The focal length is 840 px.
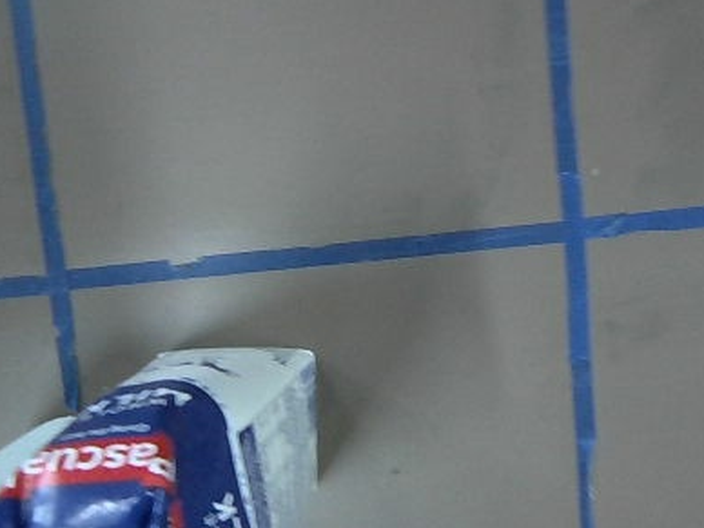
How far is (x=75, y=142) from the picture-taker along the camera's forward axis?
0.41 metres

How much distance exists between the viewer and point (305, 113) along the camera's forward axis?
390 mm

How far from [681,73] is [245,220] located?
0.21 metres

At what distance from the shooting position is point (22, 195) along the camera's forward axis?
0.41 metres

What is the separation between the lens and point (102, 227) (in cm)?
41.0

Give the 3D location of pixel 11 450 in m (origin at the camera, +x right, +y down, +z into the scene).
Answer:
(-0.151, 0.083, 0.394)

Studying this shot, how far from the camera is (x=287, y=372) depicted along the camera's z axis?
1.226ft

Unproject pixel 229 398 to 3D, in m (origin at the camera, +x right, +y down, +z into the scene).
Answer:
(-0.044, 0.049, 0.316)

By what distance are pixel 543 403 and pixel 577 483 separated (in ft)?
0.14

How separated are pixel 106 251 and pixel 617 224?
0.24 metres

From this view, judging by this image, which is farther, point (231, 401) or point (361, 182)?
point (361, 182)

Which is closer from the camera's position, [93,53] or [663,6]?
[663,6]

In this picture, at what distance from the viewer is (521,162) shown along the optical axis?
15.04 inches

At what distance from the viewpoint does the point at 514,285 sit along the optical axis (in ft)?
1.28

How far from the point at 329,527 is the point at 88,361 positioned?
142mm

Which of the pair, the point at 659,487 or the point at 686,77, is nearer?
the point at 686,77

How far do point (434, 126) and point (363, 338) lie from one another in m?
0.11

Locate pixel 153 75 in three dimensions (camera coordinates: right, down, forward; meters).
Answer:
(-0.091, -0.087, 0.395)

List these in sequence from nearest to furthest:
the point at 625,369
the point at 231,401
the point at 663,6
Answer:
the point at 231,401 < the point at 663,6 < the point at 625,369

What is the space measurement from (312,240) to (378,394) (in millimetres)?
80

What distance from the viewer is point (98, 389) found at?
1.388ft

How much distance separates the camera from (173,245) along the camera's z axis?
0.41m

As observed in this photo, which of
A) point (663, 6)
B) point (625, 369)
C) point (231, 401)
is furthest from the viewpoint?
point (625, 369)
